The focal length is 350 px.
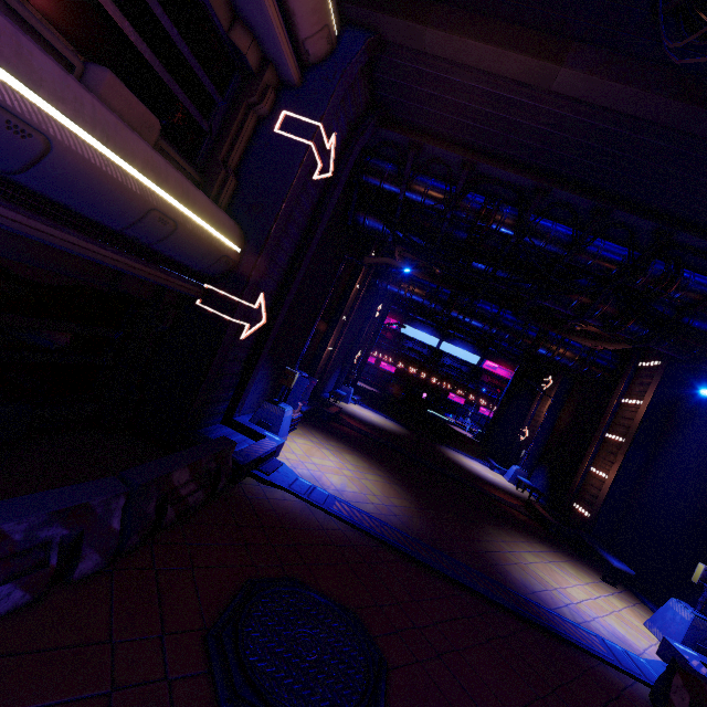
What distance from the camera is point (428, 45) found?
6773 mm

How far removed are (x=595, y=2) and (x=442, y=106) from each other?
2.97 meters

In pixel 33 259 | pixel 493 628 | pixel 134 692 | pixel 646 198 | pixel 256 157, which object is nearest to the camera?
pixel 134 692

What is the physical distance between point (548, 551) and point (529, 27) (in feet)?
45.1

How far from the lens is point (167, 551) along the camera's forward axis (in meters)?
4.56

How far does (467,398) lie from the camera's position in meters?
54.3

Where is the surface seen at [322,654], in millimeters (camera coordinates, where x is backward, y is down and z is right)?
(-3973, 3383, -354)

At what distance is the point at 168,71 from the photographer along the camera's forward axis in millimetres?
5441

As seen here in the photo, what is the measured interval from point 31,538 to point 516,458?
25.6 metres

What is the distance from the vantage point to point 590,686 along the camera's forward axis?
572 cm

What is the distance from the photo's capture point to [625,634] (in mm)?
8141

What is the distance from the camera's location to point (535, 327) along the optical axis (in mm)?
18812

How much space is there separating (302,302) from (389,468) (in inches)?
262

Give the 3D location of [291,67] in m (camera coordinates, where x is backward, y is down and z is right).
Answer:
(-6.68, -5.40, -1.18)

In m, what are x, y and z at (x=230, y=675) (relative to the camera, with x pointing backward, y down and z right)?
(-3.36, 3.06, -1.17)

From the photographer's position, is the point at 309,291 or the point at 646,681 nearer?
the point at 646,681

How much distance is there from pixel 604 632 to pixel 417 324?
34.9 metres

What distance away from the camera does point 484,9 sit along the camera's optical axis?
6422 millimetres

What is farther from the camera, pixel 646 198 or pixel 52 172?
pixel 646 198

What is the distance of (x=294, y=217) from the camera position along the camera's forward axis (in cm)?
816

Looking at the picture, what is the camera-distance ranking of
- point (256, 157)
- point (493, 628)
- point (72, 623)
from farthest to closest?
point (256, 157) → point (493, 628) → point (72, 623)

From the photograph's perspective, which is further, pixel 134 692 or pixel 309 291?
pixel 309 291

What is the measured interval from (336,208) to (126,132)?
7286 mm
